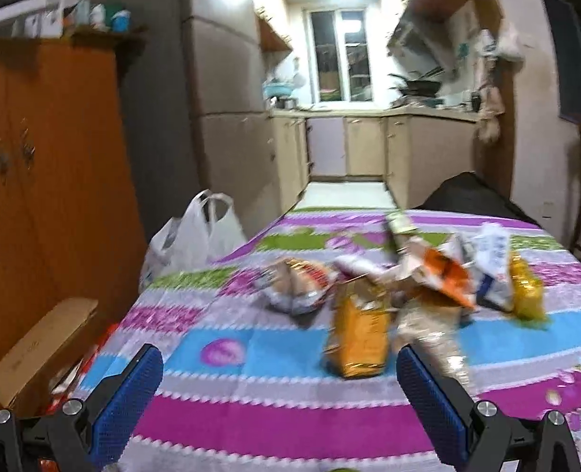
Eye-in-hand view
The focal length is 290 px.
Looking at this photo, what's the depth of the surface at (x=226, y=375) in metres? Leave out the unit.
0.2
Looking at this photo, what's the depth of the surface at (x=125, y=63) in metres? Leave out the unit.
0.8
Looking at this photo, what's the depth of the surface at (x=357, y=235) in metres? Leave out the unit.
0.5
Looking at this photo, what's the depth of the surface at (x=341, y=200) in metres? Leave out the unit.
2.6
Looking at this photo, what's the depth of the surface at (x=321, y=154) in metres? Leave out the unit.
3.2
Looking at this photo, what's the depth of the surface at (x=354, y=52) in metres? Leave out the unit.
3.1
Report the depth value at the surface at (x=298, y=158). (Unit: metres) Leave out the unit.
2.5
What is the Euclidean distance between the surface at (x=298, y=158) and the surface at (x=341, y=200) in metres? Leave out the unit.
0.5
